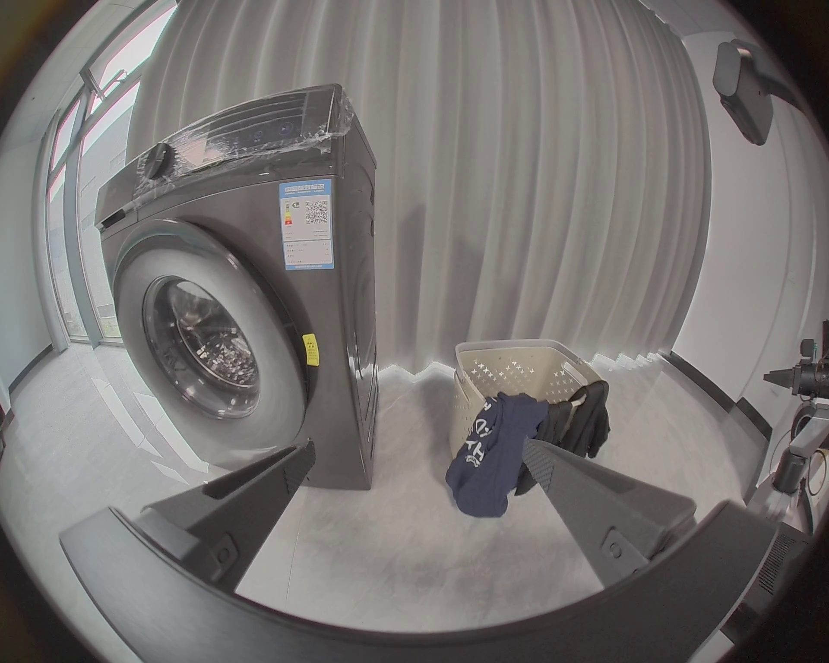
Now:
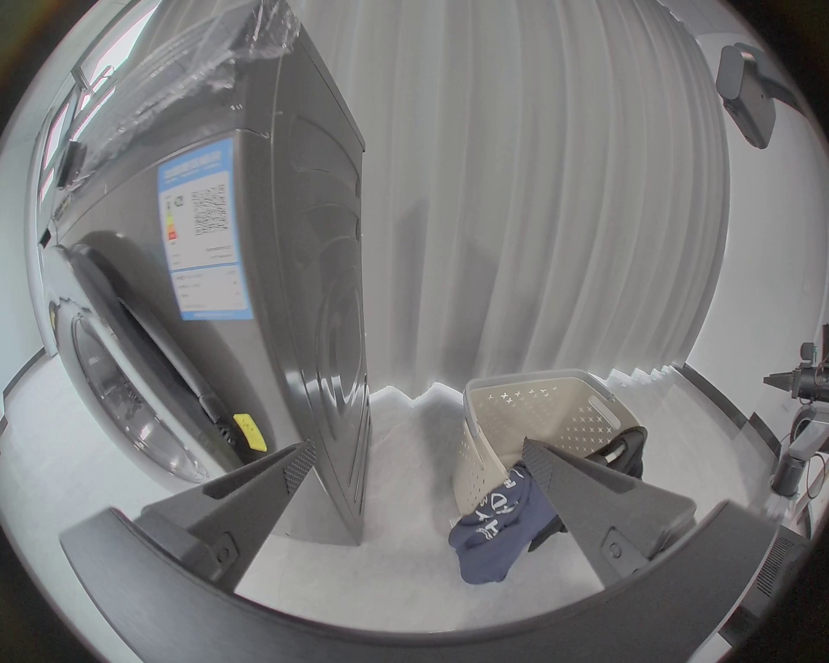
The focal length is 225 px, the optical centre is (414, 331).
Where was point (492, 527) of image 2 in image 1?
[478, 451]
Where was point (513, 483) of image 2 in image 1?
[489, 405]
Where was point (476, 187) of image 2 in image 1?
[464, 194]
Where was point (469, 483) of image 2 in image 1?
[460, 429]
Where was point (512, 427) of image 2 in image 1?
[497, 389]
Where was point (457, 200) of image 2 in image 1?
[449, 204]
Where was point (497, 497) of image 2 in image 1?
[480, 422]
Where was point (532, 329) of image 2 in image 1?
[515, 312]
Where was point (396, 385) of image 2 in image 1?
[399, 363]
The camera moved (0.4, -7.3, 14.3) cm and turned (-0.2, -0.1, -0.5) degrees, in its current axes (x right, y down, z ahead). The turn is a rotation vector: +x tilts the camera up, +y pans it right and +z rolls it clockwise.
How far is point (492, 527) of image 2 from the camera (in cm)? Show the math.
Same point in image 1: (478, 451)
Lens distortion: too large to triangulate
Depth by eye ≈ 28.0 cm
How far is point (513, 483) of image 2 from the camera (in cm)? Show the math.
Same point in image 1: (489, 405)
Lens distortion: too large to triangulate
Depth by eye ≈ 26.6 cm
